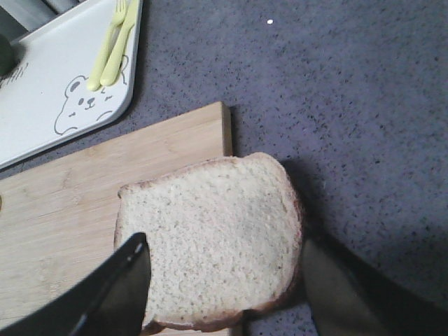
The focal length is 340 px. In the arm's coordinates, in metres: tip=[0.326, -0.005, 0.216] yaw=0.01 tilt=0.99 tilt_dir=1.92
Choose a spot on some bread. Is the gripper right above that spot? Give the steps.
Bread: pixel (211, 231)
Spot straight below the gripper: (317, 302)
Error right in the image ~ -0.052 m
Error up in the image ~ 0.042 m
Image right, in the arm's axes = (cos(yaw), sin(yaw)) = (cos(0.01), sin(0.01)) = (1.000, 0.010)
Image up, in the arm's axes = (-sin(yaw), cos(yaw)) = (-0.010, 1.000)
Move = error right * image right + error up * image up = -0.052 * (1.000, 0.010) + 0.042 * (-0.010, 1.000) = (-0.052, 0.041) m
New position = tip + move = (0.326, -0.005) + (-0.052, 0.041) = (0.274, 0.036) m
Length of the move = sqrt((-0.052)**2 + 0.041**2) = 0.066 m
Lined up (within 0.02 m)? 0.066 >= 0.02, so no
